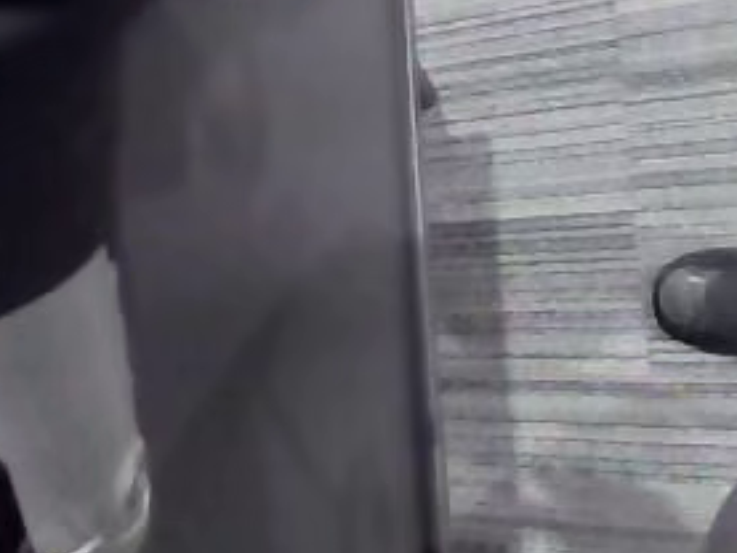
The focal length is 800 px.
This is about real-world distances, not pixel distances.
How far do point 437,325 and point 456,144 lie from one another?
0.14 metres

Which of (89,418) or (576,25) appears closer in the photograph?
(89,418)

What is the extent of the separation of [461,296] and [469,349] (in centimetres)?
4.0

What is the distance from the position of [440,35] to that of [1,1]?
64.8 cm

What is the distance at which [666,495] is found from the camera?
1.963 feet

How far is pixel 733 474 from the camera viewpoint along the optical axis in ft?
1.93

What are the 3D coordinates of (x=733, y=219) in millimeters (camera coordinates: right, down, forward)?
(236, -42, 600)

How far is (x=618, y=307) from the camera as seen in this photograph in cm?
61.5

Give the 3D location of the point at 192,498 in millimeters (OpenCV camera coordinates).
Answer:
(-37, 47, 174)

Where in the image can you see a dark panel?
(270, 517)

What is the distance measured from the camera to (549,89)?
0.64 meters

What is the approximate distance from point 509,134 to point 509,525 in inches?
11.15

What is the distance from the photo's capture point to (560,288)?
0.63 m

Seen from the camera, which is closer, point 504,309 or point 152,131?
point 152,131

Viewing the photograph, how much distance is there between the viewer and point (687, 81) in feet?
2.02

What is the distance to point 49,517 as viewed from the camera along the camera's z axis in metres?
0.09

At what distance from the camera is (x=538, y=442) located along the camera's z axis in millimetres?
624

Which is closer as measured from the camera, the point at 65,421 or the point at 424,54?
the point at 65,421
